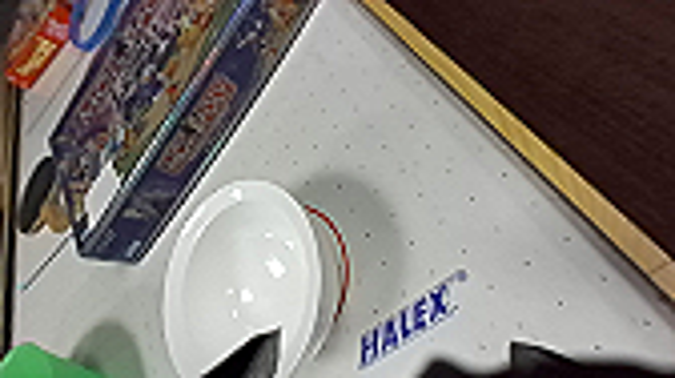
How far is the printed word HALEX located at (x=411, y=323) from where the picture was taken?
242 mm

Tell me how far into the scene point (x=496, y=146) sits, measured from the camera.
240 mm

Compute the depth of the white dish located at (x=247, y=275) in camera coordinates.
309 mm

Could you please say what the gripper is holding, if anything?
Nothing clearly held

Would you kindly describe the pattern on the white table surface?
The white surface has a regular pattern of small dark dots.

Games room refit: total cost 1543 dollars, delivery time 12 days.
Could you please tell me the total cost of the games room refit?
The total cost of the games room refit is 1543 dollars.

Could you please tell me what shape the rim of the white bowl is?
Round

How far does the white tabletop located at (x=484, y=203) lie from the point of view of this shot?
235 mm

